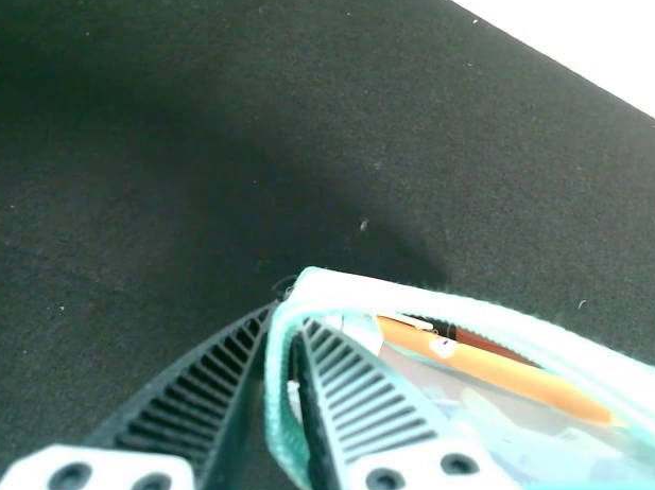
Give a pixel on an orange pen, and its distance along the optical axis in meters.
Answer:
(496,372), 0.180 meters

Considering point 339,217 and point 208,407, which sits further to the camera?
point 339,217

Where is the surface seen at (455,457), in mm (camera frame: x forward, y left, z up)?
(79, -21, -34)

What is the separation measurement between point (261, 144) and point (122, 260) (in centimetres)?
9.1

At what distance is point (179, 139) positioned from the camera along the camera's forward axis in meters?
0.243

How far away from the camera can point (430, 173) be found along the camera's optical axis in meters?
0.271

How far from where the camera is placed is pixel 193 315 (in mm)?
245

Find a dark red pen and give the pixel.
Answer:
(484, 346)

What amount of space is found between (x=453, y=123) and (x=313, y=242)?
0.104 m

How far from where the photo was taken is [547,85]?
0.285 metres

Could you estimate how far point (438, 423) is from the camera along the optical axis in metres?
0.090

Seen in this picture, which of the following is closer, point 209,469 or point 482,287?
point 209,469

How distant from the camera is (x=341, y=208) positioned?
0.857ft

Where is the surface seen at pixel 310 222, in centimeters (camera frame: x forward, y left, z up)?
(25.8, 0.9, 1.2)

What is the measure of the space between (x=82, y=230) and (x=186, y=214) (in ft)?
0.163

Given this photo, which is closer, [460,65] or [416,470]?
[416,470]

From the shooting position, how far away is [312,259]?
258 millimetres

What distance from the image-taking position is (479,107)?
0.906 ft

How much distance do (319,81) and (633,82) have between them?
194 mm
